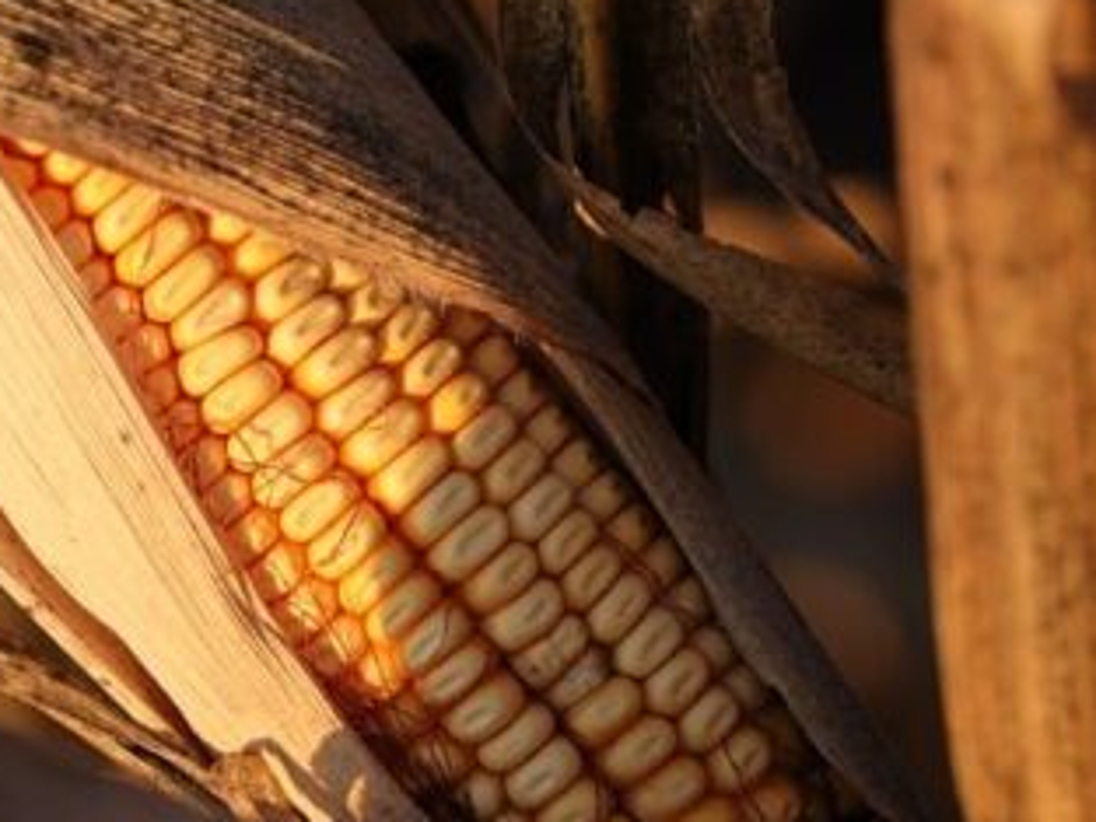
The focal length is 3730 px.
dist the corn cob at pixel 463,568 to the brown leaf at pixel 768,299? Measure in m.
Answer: 0.047 metres.
